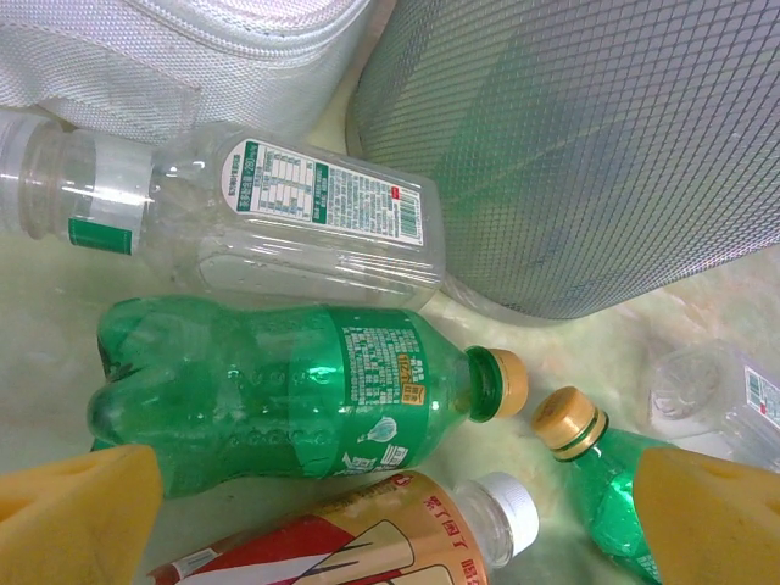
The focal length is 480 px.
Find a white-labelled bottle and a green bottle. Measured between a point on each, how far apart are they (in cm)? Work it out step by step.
White-labelled bottle: pixel (237, 216), depth ≈ 16.0 cm
Green bottle: pixel (315, 390), depth ≈ 14.5 cm
Gap across the image ≈ 6.2 cm
Depth gap = 16.0 − 14.5 = 1.5 cm
Total distance = √(gap across the image² + depth gap²) = √(6.2² + 1.5²) = 6.4 cm
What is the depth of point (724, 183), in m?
0.161
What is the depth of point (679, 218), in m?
0.181
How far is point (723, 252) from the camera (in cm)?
20.5
